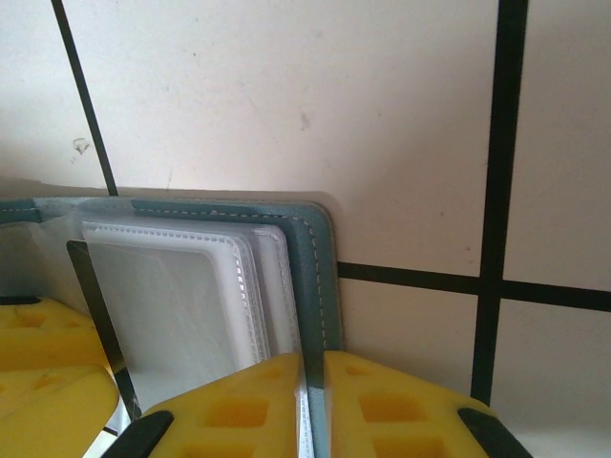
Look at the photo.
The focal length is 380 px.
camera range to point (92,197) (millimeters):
112
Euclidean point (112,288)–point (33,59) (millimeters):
67
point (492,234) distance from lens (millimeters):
67
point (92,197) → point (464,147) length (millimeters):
103
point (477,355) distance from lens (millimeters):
78
